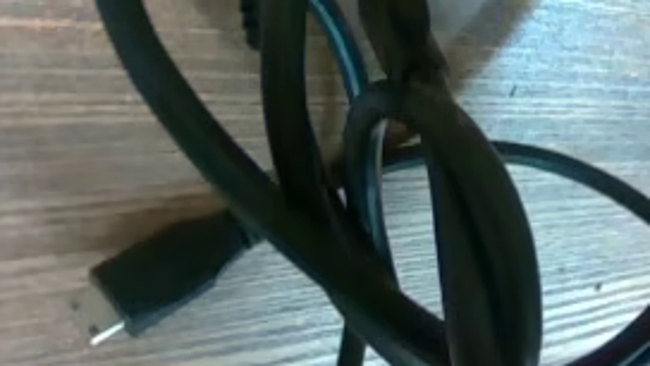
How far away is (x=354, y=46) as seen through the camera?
16.8cm

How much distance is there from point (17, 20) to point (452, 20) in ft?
0.298

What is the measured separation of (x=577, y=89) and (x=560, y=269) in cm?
6.2

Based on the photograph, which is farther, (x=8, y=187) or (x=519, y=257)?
(x=8, y=187)

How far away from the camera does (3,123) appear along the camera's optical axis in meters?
0.151

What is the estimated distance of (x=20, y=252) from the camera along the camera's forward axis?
0.534 ft

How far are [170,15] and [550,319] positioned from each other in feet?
0.521

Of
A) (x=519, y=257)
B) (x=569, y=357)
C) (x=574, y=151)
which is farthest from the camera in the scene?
(x=569, y=357)

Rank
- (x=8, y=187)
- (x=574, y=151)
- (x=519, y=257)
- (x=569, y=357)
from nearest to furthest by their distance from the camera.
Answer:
(x=519, y=257)
(x=8, y=187)
(x=574, y=151)
(x=569, y=357)

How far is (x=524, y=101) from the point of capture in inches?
8.06

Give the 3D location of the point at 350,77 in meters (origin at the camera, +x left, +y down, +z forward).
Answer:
(-0.006, -0.023, 0.169)

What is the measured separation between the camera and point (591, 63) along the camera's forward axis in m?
0.210

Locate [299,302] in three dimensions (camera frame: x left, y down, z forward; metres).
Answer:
(0.005, 0.029, 0.199)

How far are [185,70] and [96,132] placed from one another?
0.066 feet

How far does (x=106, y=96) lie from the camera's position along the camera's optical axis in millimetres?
157

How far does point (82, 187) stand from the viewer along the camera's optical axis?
0.162 m

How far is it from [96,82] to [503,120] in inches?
3.99

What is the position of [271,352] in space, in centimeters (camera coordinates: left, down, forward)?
(1.2, 4.2, 20.1)

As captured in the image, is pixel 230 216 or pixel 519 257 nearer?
pixel 519 257

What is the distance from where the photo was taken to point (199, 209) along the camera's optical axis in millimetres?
175

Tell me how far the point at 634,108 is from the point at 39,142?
163mm

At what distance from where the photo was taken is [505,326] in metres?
0.087
